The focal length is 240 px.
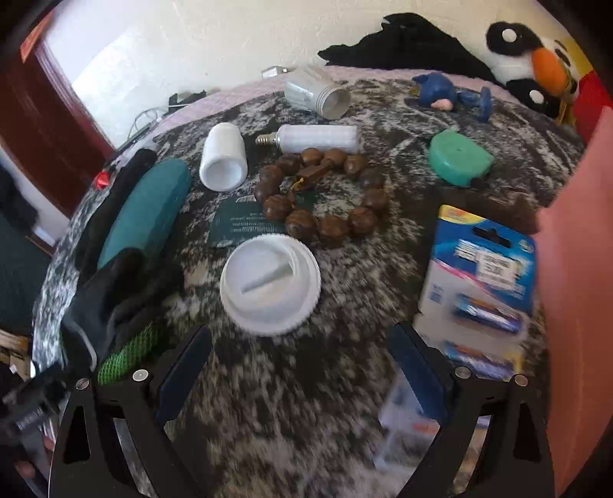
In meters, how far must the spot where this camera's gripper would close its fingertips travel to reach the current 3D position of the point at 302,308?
0.010

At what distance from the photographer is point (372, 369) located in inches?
4.53

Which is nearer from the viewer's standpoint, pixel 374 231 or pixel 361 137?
pixel 374 231

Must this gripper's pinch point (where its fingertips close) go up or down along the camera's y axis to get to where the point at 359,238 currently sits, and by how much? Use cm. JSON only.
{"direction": "up", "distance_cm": 4.9}

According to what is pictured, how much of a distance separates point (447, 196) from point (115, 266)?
26.1 centimetres

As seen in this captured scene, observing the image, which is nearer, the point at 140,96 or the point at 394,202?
the point at 394,202

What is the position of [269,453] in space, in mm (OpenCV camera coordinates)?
(-18, 113, 101)

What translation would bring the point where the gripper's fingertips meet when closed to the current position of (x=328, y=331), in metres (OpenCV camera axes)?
(0.015, 0.006, 0.002)

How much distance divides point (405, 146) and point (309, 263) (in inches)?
5.95

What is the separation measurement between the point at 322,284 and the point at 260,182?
9.6cm

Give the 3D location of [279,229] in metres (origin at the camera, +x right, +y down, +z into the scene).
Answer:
(-0.016, -0.020, 0.172)

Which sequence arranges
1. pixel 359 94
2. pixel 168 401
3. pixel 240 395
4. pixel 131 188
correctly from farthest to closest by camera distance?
pixel 359 94, pixel 131 188, pixel 240 395, pixel 168 401

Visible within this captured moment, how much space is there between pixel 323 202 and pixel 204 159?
0.376 feet

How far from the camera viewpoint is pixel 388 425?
0.097 meters

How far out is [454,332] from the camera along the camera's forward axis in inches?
4.33

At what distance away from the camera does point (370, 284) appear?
139 millimetres

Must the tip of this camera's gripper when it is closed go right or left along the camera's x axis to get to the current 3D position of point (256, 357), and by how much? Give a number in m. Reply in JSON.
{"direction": "left", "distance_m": 0.028}

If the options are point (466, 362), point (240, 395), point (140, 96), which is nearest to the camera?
point (466, 362)

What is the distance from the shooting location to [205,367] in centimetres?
13.4

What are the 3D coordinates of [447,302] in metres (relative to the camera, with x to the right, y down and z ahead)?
(0.086, 0.027, 0.119)

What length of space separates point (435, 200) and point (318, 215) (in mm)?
93

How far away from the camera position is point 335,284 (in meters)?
0.144

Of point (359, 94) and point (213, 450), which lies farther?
point (359, 94)

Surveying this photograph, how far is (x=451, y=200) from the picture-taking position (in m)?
0.154

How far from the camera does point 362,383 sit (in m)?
0.112

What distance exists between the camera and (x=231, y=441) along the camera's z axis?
4.24 inches

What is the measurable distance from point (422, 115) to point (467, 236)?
17.8 centimetres
